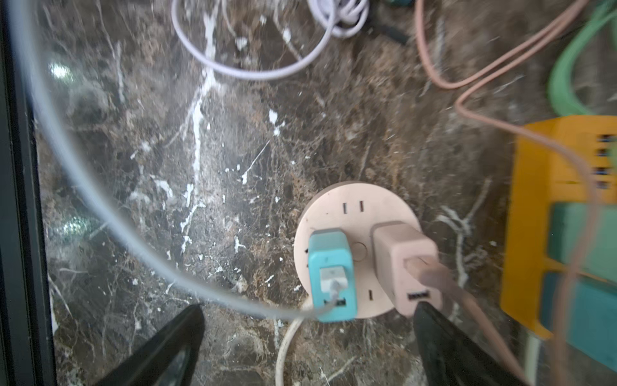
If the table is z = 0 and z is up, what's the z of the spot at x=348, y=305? It's 7.4 centimetres up.
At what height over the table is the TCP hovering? The drop is 10.2 centimetres.
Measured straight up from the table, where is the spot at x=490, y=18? Its height is 0.0 centimetres.
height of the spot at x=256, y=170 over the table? It's 0.0 centimetres up.
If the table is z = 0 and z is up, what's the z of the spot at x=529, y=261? Its height is 2.1 centimetres.
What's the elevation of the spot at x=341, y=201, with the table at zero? It's 2.9 centimetres up.
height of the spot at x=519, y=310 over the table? It's 1.8 centimetres up.
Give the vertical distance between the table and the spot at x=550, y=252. Its height is 3.5 centimetres.
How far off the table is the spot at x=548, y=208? It's 3.0 centimetres up.
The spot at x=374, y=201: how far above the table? It's 2.9 centimetres up.
